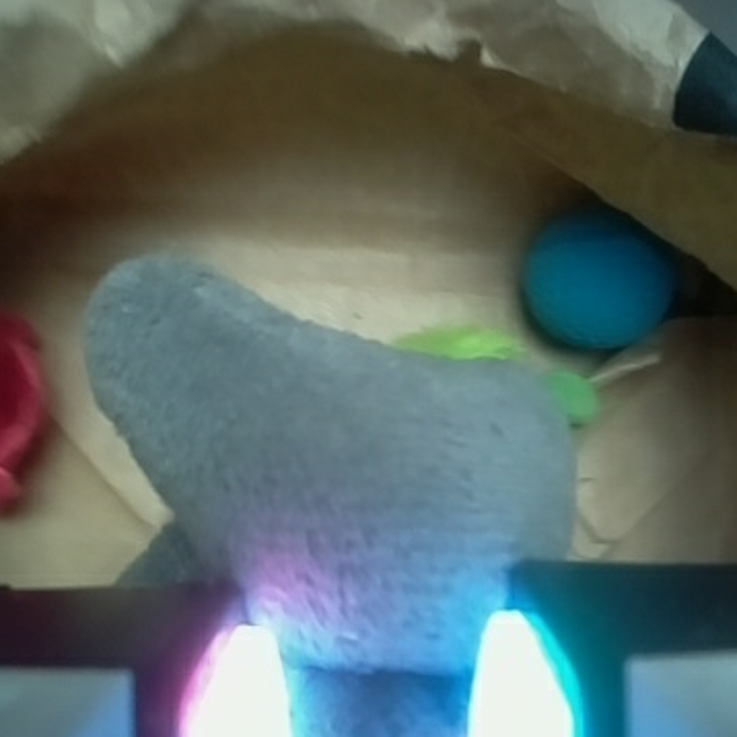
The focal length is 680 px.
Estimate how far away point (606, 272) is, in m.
0.180
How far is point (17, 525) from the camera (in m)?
0.180
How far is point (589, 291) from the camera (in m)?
0.182
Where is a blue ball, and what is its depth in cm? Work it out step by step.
Location: (602, 281)
Endpoints: (533, 242), (657, 324)
Size in pixels = sqrt((657 - 533)^2 + (324 - 242)^2) = 149 px
Real size ≈ 4.0 cm
Distance from the camera = focal length * real size / size in pixels = 680 * 4.0 / 149 = 18.3 cm
